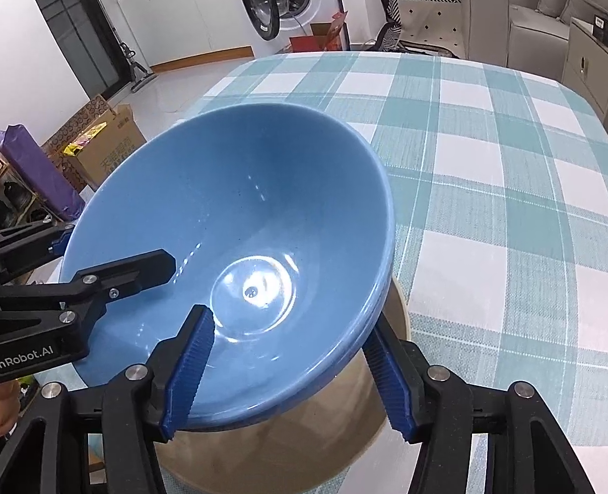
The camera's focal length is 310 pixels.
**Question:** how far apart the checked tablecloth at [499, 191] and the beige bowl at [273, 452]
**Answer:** About 29.0 cm apart.

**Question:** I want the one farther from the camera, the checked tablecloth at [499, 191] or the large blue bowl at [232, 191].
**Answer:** Looks like the checked tablecloth.

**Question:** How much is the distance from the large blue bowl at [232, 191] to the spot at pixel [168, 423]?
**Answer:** Roughly 15.1 cm in a straight line.

